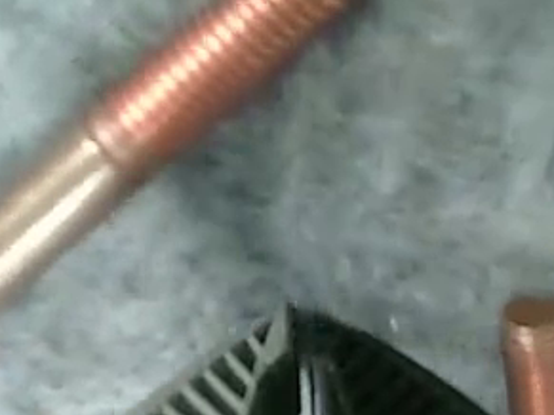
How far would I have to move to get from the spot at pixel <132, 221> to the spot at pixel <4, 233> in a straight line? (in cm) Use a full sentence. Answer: Measured in 3D, the distance from the spot at pixel <132, 221> to the spot at pixel <4, 233> is 1.5 cm.
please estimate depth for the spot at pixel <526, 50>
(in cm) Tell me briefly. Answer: The depth of the spot at pixel <526, 50> is 9.6 cm.
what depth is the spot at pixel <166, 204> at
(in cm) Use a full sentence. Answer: Relative to the camera, the spot at pixel <166, 204> sits at a depth of 11.3 cm.
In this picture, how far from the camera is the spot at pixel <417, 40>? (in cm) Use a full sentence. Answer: The photo places the spot at pixel <417, 40> at a depth of 9.7 cm.
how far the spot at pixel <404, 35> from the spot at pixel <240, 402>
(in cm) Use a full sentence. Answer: A string stretched from the spot at pixel <404, 35> to the spot at pixel <240, 402> would measure 4.8 cm.
